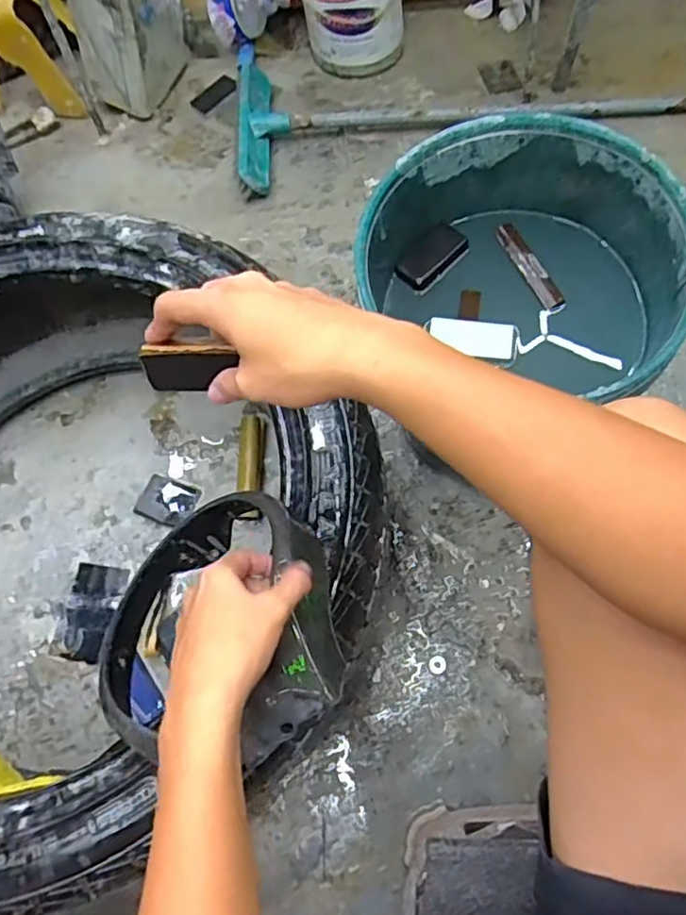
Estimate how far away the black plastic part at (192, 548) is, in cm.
51.8
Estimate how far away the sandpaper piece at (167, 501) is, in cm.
81.8
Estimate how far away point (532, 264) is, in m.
0.67
